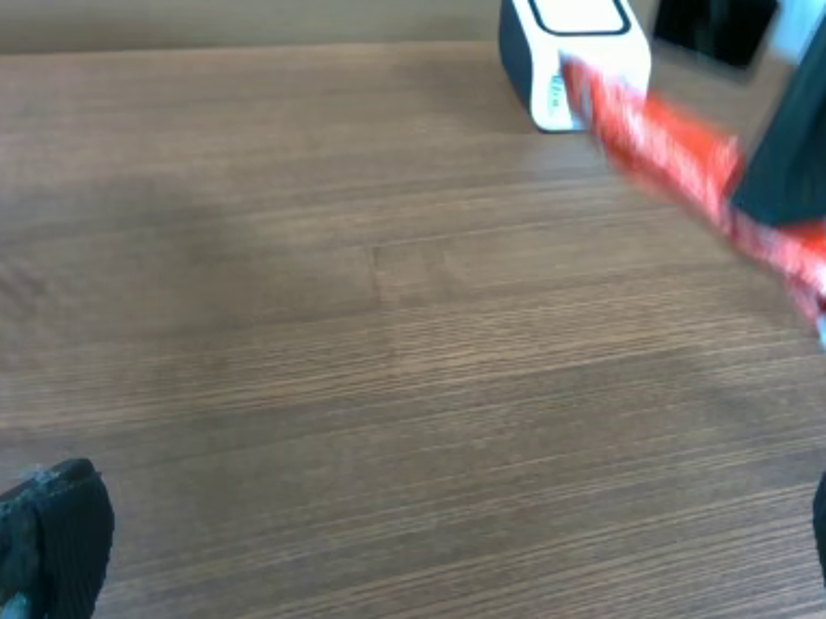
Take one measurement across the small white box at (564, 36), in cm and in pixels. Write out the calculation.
Actual size ≈ 9.8 cm
Endpoints: (504, 68), (625, 5)
Size in pixels = √((625 - 504)² + (68 - 5)²) = 136 px
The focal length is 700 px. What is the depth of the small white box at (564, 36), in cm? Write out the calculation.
Depth = focal length · actual size / size in pixels = 700 · 9.8 / 136 = 50.4 cm
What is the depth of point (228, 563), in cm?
24.5
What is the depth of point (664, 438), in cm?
30.2
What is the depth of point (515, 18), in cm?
50.6
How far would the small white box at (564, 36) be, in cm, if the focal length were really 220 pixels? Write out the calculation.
Depth = focal length · actual size / size in pixels = 220 · 9.8 / 136 = 15.9 cm
